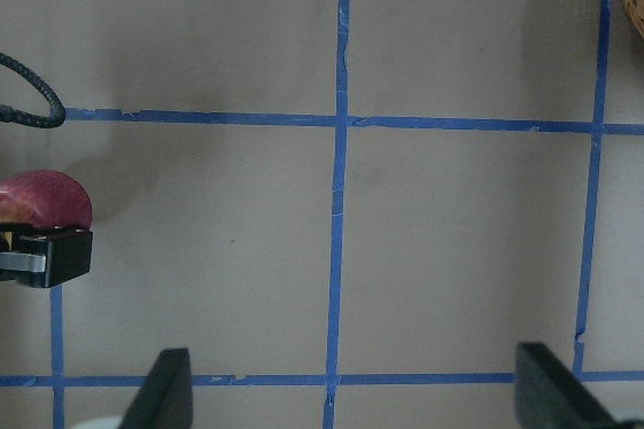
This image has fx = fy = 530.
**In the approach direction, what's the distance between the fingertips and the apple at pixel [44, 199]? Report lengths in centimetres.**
20.8 centimetres

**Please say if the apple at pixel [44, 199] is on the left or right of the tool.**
left

